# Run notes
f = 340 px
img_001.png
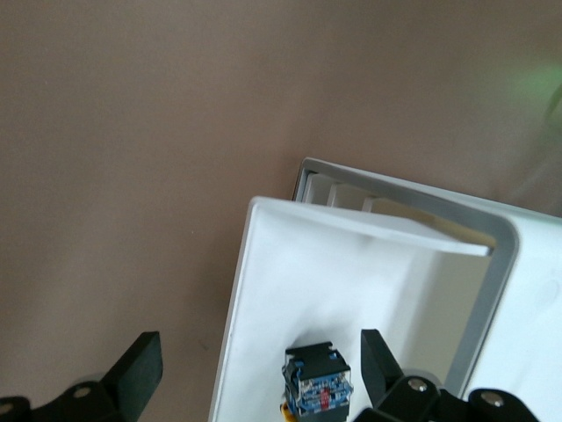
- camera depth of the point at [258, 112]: 379 millimetres
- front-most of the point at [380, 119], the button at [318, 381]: the button at [318, 381]
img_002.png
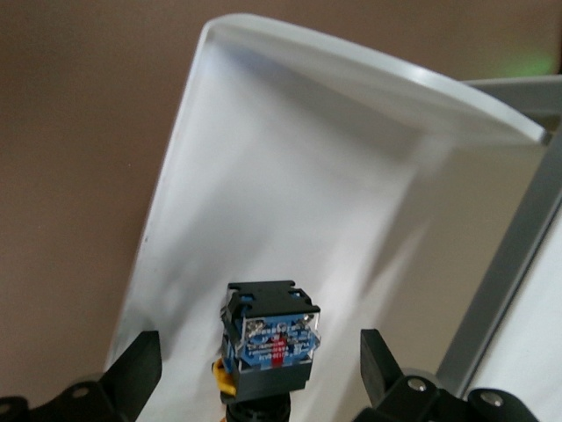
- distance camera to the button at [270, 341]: 137 millimetres
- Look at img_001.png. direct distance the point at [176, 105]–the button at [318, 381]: 292 millimetres
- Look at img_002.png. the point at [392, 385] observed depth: 111 millimetres
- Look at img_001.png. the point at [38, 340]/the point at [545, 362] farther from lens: the point at [38, 340]
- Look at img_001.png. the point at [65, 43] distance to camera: 310 millimetres
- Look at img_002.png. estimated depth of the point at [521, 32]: 442 millimetres
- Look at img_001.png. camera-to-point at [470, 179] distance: 495 millimetres
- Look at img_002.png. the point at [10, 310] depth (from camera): 312 millimetres
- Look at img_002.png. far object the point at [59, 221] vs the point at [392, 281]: the point at [59, 221]
